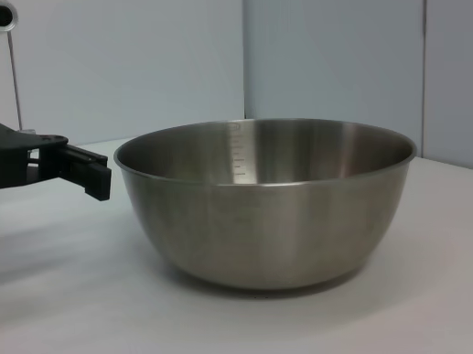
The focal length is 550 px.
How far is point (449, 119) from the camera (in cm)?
66.0
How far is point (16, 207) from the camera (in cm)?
59.6
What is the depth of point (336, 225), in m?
0.34
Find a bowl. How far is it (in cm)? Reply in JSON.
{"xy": [252, 203], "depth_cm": 32.7}
